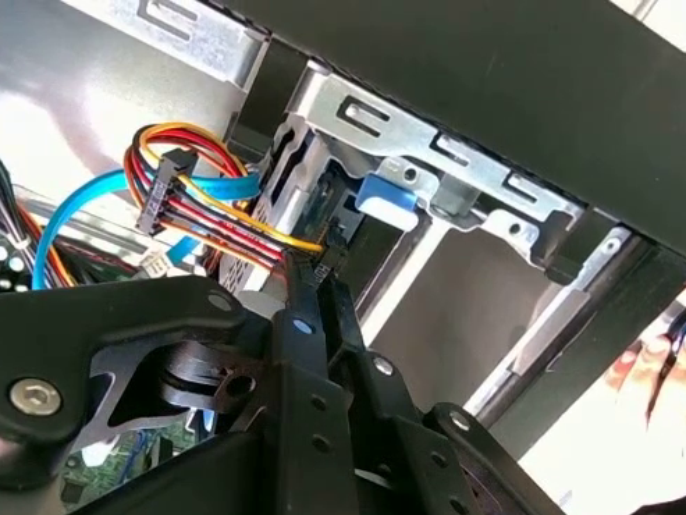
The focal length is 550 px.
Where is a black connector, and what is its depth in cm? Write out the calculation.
Location: (178, 163)
Edge pixels: (143, 232), (184, 150)
Span in pixels = √((184 - 143)² + (232 - 150)²) = 92 px
Real span ≈ 2.6 cm
Distance = focal length · real span / span in pixels = 550 · 2.6 / 92 = 15.5 cm
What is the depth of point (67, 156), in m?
0.289
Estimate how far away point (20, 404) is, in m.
0.072
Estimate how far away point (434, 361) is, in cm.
23.9
